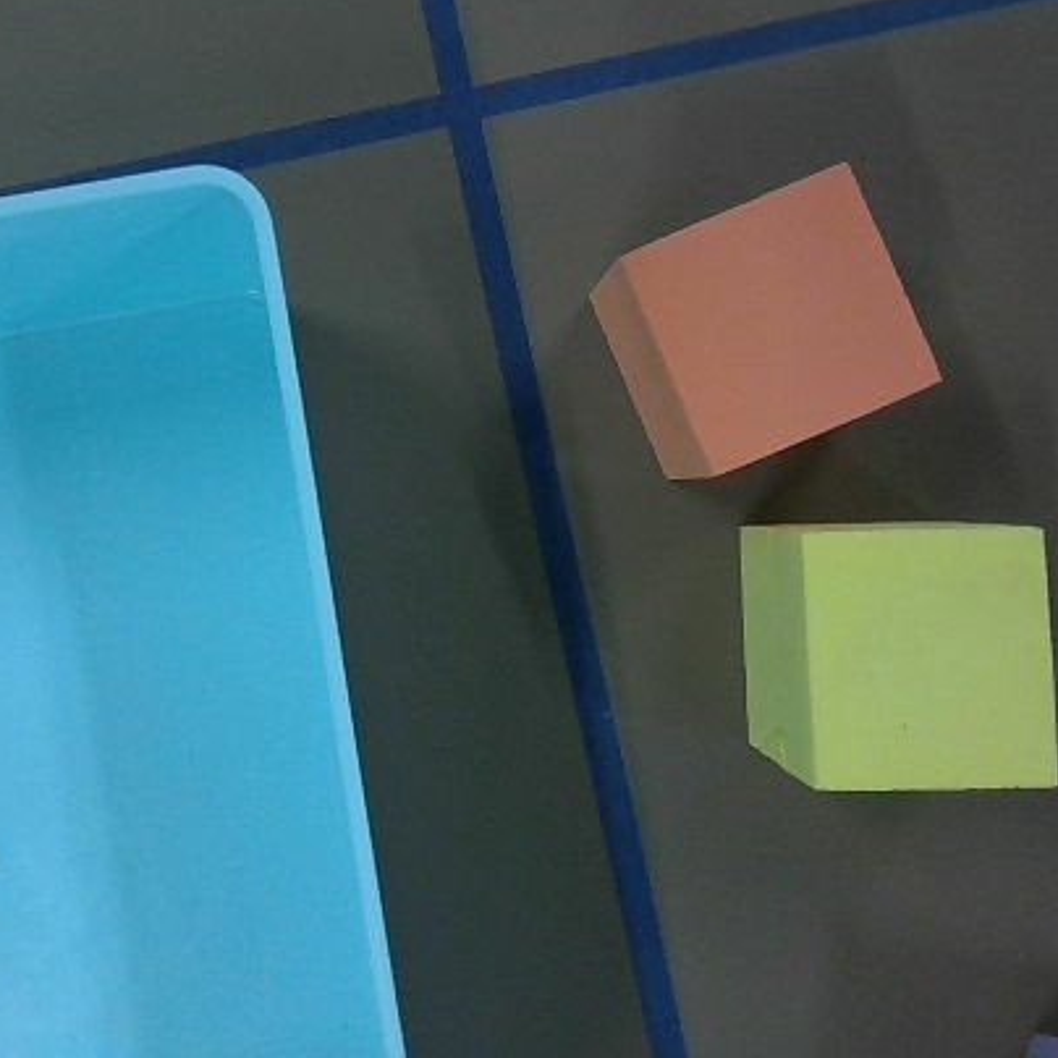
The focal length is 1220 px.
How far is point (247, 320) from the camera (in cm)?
36.0
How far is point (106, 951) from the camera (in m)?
0.352
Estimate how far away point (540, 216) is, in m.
0.362
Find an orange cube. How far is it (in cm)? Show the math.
Pixel: (760, 326)
Opposite edges: (715, 218), (807, 435)
Apparent size = √((807 − 715)² + (435 − 218)²) = 236 px
Physical size ≈ 5.9 cm
Depth = focal length × physical size ÷ apparent size = 1220 × 5.9 ÷ 236 = 30.5 cm
